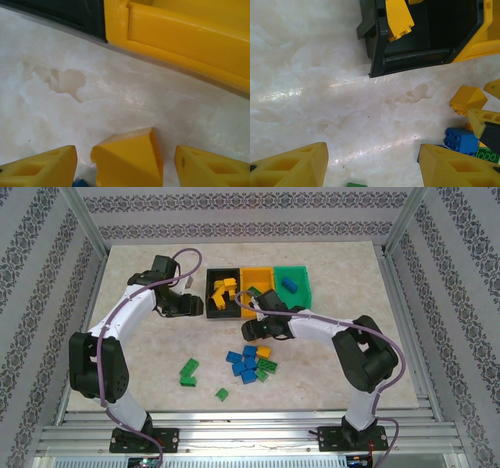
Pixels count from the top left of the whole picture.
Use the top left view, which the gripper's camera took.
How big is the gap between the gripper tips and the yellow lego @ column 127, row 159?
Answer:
The fingertips are 0.005 meters from the yellow lego @ column 127, row 159.
